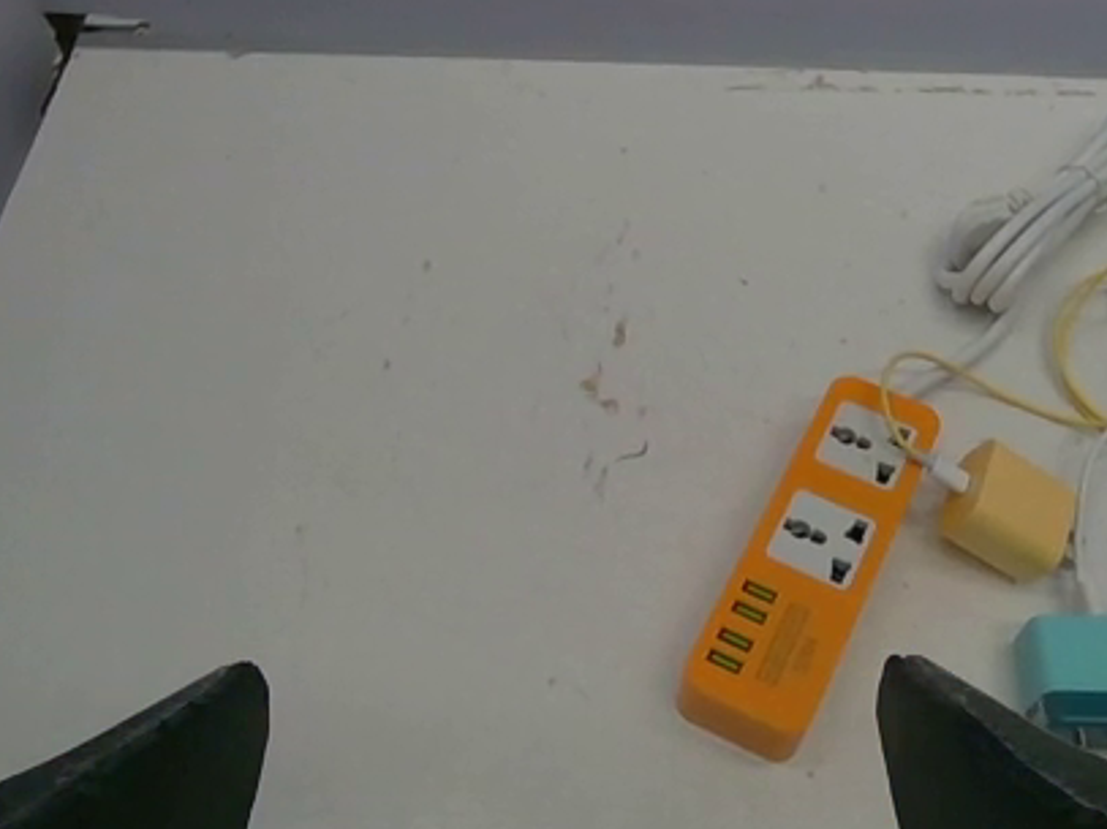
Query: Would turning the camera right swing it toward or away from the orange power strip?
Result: toward
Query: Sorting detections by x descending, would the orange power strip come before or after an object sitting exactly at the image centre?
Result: before
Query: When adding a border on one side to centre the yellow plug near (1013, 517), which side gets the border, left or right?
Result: right
